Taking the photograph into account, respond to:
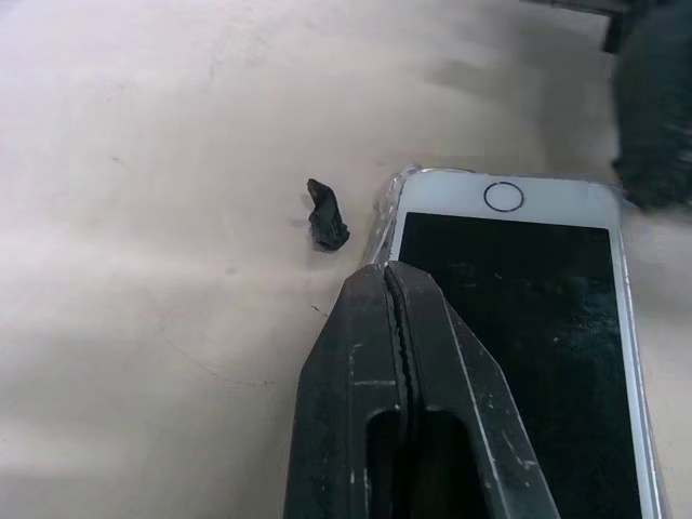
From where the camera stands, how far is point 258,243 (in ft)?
0.385

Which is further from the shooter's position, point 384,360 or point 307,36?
point 307,36

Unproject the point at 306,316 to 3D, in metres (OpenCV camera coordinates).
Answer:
(-0.010, 0.014, 0.105)

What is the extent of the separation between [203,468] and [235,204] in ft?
0.229

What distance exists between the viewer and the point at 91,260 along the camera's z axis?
0.381 ft

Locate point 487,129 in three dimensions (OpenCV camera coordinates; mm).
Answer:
(44, -41, 133)

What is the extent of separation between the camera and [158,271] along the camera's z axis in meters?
0.114

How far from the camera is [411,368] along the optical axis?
6.1cm

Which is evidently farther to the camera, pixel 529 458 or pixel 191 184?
pixel 191 184

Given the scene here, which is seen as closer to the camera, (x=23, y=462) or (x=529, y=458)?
(x=529, y=458)

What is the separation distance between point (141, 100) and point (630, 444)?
0.172 metres

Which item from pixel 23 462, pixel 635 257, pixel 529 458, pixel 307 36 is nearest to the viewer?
pixel 529 458

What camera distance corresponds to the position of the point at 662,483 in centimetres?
8.4

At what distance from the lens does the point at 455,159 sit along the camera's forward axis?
0.416 feet

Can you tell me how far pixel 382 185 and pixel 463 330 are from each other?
0.064 meters

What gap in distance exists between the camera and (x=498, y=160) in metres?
0.126

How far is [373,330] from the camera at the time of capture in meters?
0.067

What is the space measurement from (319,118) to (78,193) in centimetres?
7.8

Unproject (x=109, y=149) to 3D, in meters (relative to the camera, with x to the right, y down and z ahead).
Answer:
(-0.077, -0.036, 0.137)

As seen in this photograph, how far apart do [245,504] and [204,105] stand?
12.3 cm

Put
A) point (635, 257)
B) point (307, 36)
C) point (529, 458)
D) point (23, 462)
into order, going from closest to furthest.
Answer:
point (529, 458) < point (23, 462) < point (635, 257) < point (307, 36)

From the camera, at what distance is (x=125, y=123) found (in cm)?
14.3
